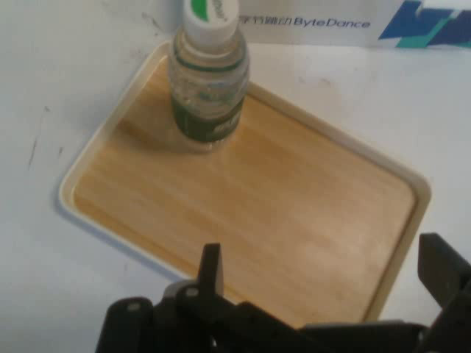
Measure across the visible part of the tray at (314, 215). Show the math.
True size ≈ 30.1 cm
Edge pixels: (107, 119), (395, 275)
Size in the image = √((395 - 107)² + (275 - 119)²) = 328 px
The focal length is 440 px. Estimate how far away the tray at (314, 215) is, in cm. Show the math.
Distance = focal length × true size / size in the image = 440 × 30.1 / 328 = 40.4 cm
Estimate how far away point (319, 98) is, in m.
0.449
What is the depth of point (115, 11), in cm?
45.5
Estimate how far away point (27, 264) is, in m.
0.389
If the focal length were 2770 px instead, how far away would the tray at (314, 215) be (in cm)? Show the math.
Distance = focal length × true size / size in the image = 2770 × 30.1 / 328 = 254.2 cm
